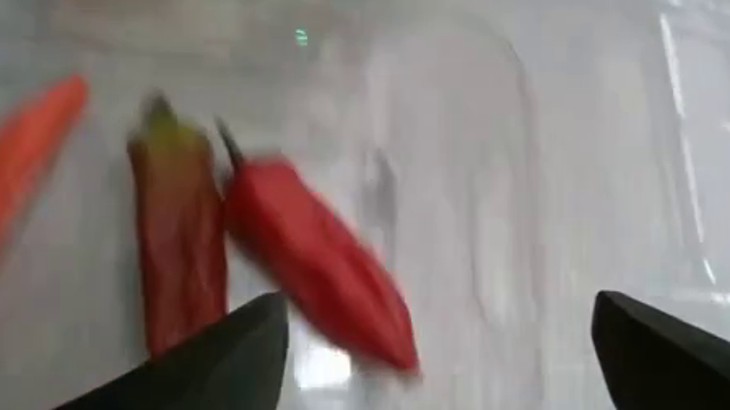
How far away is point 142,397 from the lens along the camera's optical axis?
0.211 ft

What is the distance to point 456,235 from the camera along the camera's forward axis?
0.997 feet

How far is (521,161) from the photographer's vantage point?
335 millimetres

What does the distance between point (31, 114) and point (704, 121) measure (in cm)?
45.2

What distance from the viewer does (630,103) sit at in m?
0.384

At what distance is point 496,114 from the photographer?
340 millimetres

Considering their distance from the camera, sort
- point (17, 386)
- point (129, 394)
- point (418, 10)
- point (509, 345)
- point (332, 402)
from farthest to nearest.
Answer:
1. point (418, 10)
2. point (509, 345)
3. point (332, 402)
4. point (17, 386)
5. point (129, 394)

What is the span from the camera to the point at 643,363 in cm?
8.4

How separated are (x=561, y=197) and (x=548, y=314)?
78mm

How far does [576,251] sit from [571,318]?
43 millimetres

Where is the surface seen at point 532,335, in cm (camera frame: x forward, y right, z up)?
(30.0, 9.9, -7.7)

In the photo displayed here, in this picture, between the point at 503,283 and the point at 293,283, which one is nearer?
the point at 293,283

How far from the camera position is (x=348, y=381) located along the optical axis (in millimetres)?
259

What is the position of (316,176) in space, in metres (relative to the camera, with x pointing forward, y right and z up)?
(0.287, -0.026, 0.015)

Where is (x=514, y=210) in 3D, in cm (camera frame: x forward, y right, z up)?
(32.2, 9.3, -0.4)

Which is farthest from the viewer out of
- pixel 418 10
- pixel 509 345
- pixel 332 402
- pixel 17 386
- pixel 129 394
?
pixel 418 10

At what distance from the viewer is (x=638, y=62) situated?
400 mm

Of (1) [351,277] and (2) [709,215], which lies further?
(2) [709,215]

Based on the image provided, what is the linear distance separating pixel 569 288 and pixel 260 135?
206 millimetres

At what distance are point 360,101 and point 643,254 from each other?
0.216m

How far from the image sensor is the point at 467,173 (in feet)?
1.047

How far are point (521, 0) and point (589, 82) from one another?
0.077 meters

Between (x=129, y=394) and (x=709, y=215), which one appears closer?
(x=129, y=394)
